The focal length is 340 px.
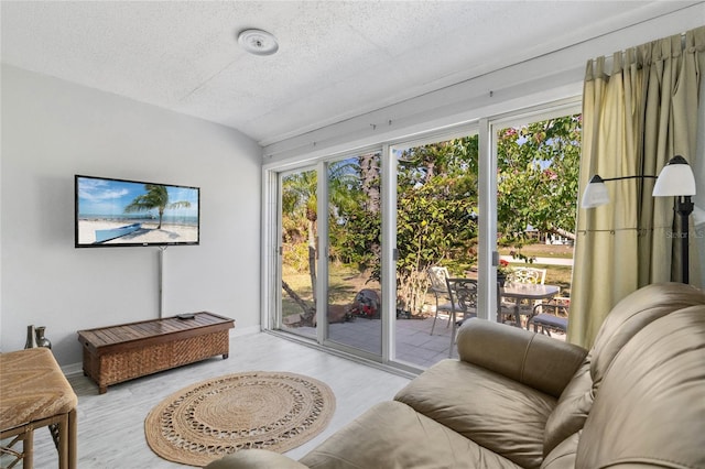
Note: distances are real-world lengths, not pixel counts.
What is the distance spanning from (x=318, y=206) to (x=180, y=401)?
7.26ft

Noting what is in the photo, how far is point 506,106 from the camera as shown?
2.42 meters

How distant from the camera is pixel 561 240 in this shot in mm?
2324

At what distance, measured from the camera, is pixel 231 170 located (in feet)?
13.4

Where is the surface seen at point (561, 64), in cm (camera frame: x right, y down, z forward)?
(135, -110, 219)

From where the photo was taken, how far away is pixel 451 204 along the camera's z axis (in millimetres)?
2900

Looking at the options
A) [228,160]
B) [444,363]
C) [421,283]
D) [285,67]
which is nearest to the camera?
[444,363]

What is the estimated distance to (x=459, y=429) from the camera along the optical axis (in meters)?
1.37

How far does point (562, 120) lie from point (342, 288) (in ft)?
8.09

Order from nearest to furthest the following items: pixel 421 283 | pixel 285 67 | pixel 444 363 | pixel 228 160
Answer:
1. pixel 444 363
2. pixel 285 67
3. pixel 421 283
4. pixel 228 160

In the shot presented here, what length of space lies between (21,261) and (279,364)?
2.26m

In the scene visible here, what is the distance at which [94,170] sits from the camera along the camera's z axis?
3.07m

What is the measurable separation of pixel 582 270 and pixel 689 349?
4.80ft

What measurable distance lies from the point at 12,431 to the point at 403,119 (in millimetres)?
3053

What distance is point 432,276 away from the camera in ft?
10.1

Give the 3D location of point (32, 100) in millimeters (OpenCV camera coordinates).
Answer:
(-2600, -1088, 2754)

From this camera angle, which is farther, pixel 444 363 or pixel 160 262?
pixel 160 262

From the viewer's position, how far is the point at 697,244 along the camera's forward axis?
5.68 feet

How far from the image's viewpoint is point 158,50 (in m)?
2.38

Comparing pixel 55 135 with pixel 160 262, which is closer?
pixel 55 135

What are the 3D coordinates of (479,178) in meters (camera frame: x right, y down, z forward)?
(0.98, -0.43, 2.60)

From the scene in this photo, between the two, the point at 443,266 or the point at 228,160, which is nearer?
the point at 443,266

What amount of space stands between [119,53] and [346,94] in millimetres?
1733
